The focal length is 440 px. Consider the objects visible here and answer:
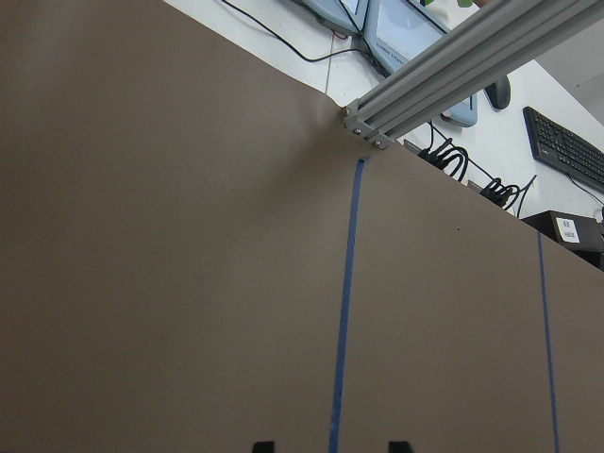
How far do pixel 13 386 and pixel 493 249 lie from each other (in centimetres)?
59.4

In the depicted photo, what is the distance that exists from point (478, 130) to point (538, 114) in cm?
30.9

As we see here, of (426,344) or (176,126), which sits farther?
(426,344)

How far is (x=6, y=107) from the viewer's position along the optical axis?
12.27 inches

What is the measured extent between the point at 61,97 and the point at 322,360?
1.021ft

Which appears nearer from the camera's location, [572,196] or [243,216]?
[243,216]

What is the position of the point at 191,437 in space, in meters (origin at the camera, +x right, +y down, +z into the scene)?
(-0.082, 0.153, 0.321)

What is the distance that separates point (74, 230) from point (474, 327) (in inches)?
18.59

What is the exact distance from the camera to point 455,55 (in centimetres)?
39.7

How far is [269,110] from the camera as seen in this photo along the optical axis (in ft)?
1.505

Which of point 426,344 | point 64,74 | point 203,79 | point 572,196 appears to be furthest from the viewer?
point 572,196

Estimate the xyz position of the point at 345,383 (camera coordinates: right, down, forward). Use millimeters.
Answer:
(41, 147, 418)

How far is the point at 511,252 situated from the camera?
2.197ft

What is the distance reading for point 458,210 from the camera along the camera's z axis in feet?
2.018

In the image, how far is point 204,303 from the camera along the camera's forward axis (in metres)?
0.357

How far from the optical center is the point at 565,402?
0.644m

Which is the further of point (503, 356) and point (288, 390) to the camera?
point (503, 356)

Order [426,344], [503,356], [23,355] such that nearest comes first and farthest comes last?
[23,355] < [426,344] < [503,356]

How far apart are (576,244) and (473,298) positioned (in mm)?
458

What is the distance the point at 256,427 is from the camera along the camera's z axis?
35.3cm

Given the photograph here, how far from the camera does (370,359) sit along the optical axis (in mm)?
443

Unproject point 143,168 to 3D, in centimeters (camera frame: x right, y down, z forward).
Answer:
(-13.0, -5.0, 36.0)

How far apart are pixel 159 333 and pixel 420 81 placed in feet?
1.094
